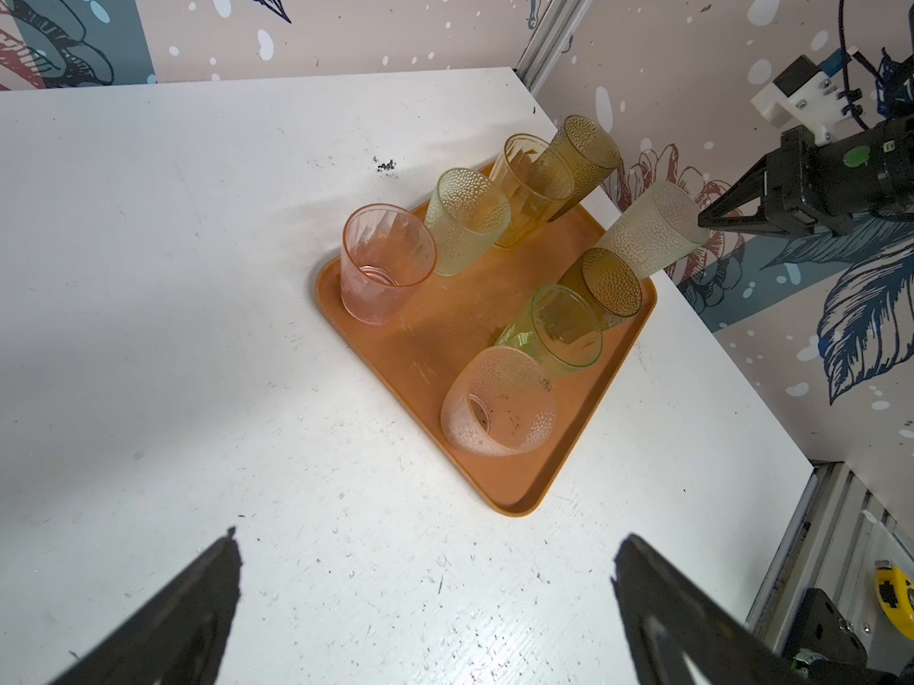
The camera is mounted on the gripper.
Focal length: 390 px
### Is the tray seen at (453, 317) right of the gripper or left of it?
right

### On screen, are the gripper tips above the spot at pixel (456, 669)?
yes

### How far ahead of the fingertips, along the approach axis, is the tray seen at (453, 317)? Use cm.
29.0

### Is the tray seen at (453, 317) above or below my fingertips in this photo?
above

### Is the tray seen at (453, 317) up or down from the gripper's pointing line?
down

